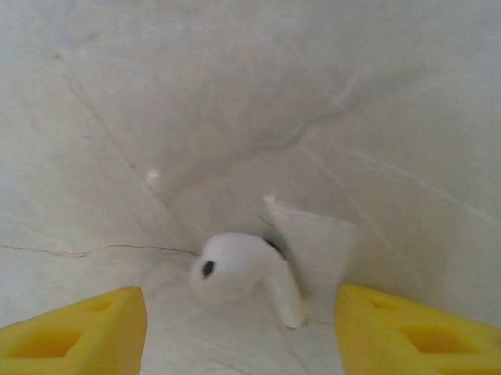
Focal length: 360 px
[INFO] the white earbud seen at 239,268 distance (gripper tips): 1.3 cm
